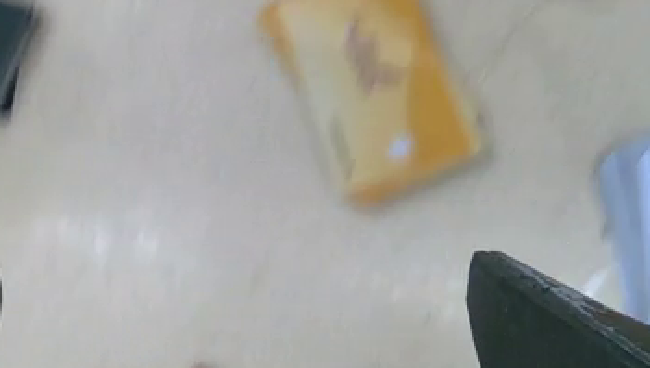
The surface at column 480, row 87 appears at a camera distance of 33.0cm.
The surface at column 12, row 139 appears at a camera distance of 34.4cm.
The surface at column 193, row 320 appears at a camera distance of 32.3cm.
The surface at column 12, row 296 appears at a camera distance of 33.1cm.
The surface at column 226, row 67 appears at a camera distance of 34.1cm.
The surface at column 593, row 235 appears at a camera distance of 31.7cm.
